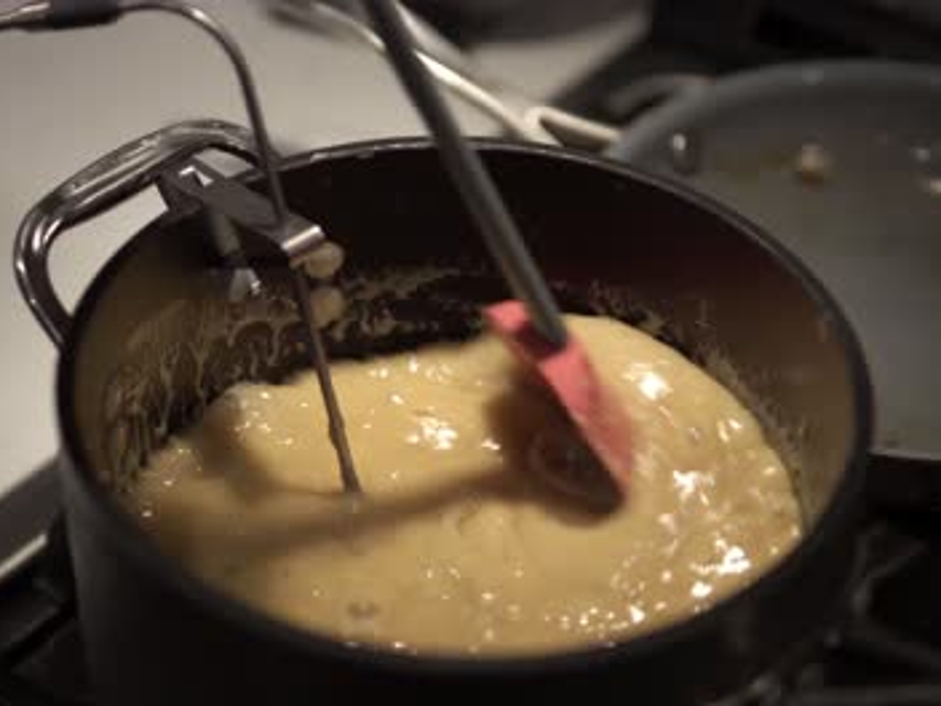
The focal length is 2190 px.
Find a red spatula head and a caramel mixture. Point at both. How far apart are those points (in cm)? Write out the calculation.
Red spatula head: pixel (570, 389), depth ≈ 58.5 cm
Caramel mixture: pixel (474, 504), depth ≈ 60.1 cm
Offset in the image plane ≈ 4.0 cm
Depth offset = 60.1 - 58.5 = 1.6 cm
Straight-line distance = sqrt(offset in the image plane^2 + depth offset^2) = sqrt(4.0^2 + 1.6^2) = 4.3 cm
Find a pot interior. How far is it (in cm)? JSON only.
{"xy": [439, 295], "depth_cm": 65.6}
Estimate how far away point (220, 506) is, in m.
0.605
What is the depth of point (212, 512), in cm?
60.3
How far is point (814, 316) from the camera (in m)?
0.559
